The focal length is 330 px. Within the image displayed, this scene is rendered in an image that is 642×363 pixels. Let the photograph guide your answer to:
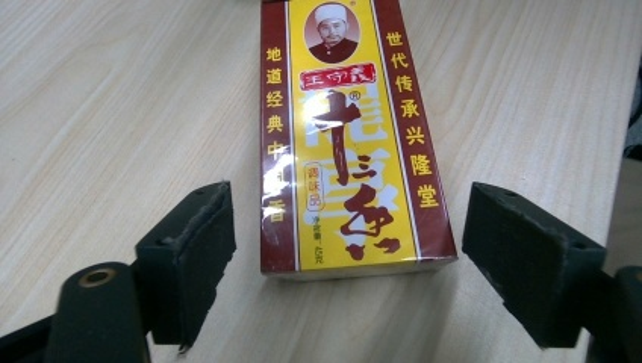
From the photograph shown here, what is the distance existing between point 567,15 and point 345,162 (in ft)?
0.44

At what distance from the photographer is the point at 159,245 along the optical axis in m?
0.06

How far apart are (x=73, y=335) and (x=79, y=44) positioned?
0.19 metres

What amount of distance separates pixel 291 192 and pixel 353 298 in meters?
0.04

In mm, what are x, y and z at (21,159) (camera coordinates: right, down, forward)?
(-140, -10, 152)

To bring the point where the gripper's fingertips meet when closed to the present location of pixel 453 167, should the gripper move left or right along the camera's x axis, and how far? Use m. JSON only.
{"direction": "right", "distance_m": 0.043}

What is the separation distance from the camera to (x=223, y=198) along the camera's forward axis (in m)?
0.09

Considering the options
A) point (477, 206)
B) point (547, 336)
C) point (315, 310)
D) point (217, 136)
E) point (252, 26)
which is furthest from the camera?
point (252, 26)

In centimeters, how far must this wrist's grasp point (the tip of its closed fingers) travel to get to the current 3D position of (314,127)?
2.9

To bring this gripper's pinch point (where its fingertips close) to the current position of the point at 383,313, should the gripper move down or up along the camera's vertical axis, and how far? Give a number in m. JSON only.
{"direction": "down", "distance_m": 0.038}

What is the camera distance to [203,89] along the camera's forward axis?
157 millimetres

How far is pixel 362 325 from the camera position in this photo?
11.2 cm

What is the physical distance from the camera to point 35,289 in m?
0.13

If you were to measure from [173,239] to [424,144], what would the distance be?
8.1cm

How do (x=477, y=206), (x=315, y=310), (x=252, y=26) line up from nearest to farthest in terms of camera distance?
(x=477, y=206), (x=315, y=310), (x=252, y=26)

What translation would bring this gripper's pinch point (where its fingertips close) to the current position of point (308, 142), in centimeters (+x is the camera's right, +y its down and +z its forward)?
(-1.4, -2.1, 0.0)

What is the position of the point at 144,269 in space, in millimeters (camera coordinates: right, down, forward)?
(-35, 17, 64)

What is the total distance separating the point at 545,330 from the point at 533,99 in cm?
10.6

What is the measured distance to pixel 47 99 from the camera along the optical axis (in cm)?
16.5

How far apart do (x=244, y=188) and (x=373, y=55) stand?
0.240 feet

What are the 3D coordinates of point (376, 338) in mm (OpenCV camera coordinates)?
(18, 52, 110)

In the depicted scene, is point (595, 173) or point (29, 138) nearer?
point (595, 173)

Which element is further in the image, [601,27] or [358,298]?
[601,27]

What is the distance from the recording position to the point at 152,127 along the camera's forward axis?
152mm

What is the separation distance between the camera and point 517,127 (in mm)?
134

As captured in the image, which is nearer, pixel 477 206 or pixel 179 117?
pixel 477 206

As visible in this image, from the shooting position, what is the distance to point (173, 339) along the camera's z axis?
6.7cm
